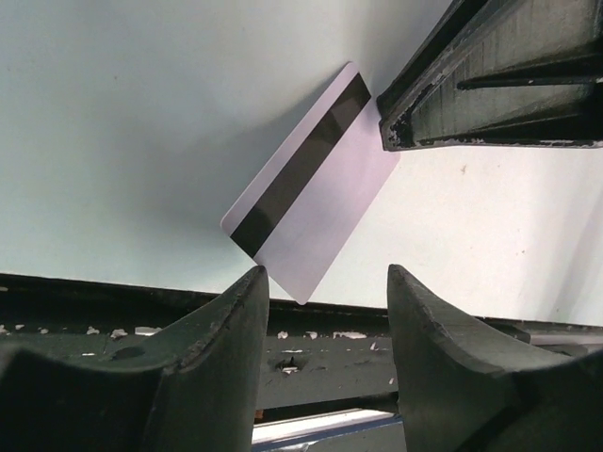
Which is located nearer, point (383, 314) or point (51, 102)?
point (51, 102)

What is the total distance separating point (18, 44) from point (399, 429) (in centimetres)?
27.2

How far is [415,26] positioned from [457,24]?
1.14 inches

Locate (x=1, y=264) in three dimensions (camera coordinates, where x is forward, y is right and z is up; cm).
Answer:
(11.8, -8.3, -1.1)

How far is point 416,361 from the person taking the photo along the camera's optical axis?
93 mm

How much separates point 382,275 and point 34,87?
163 mm

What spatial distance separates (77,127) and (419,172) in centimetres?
14.9

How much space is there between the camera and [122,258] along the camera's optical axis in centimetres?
13.6

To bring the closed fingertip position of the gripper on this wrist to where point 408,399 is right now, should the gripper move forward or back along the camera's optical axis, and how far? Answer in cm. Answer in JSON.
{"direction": "back", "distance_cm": 4.5}

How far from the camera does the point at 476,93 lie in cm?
13.6

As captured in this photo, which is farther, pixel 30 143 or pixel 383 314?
pixel 383 314

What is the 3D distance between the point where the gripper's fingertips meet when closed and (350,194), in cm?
4.2

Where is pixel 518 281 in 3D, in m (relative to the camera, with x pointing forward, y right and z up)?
(0.308, 0.173, -0.044)

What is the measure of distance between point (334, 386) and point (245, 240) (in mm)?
108

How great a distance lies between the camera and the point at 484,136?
14.4 cm

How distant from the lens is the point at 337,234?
0.173 meters

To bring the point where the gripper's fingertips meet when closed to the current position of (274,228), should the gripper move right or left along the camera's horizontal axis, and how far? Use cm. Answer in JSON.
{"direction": "left", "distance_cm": 1.9}

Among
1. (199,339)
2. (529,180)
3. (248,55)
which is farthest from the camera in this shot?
(529,180)

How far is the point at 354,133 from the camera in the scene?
0.554 ft

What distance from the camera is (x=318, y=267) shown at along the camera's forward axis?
0.170 metres

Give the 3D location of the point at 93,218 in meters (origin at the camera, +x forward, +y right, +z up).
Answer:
(0.127, -0.063, 0.002)

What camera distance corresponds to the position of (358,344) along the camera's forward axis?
21.4cm

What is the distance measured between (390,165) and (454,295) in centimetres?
11.8

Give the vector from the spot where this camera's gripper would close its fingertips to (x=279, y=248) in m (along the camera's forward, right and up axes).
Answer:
(0.004, -0.018, 0.010)

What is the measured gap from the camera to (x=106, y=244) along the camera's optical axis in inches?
5.18

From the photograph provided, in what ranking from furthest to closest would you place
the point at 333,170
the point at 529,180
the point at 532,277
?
1. the point at 532,277
2. the point at 529,180
3. the point at 333,170

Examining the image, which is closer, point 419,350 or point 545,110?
point 419,350
